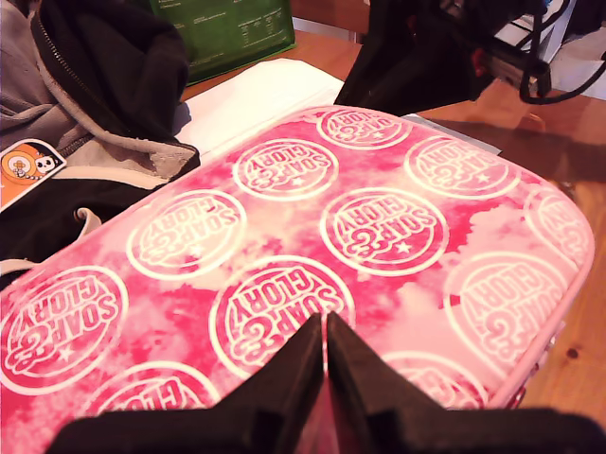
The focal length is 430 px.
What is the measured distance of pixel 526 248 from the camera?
0.556 ft

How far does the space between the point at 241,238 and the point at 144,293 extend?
0.149 ft

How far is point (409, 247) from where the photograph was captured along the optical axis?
0.175 metres

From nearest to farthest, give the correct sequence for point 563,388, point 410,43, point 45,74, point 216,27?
point 563,388 → point 410,43 → point 45,74 → point 216,27

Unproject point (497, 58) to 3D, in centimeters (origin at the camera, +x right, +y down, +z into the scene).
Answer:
(11.2, -10.4, 25.7)

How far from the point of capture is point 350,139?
9.47 inches

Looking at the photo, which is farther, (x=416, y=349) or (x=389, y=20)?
(x=389, y=20)

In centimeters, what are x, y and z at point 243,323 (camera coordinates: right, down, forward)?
(-2.4, 3.4, 15.9)

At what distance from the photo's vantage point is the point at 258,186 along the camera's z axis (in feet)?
0.700

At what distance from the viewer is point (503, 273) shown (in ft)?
0.530

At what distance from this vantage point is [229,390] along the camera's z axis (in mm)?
144

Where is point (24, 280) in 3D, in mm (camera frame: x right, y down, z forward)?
(-126, 21, 190)

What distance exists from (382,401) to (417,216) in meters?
0.118

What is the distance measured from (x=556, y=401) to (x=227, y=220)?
0.198 m

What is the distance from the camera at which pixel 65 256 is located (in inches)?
7.68

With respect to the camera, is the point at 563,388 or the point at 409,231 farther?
the point at 563,388

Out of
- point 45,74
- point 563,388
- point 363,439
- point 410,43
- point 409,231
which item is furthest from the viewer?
point 45,74

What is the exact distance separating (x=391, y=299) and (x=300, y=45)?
486 mm

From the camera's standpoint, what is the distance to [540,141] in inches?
15.43

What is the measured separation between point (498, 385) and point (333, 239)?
8.1 cm

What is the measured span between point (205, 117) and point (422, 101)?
0.248m

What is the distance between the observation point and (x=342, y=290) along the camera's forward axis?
0.163 m

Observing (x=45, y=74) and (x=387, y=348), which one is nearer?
(x=387, y=348)
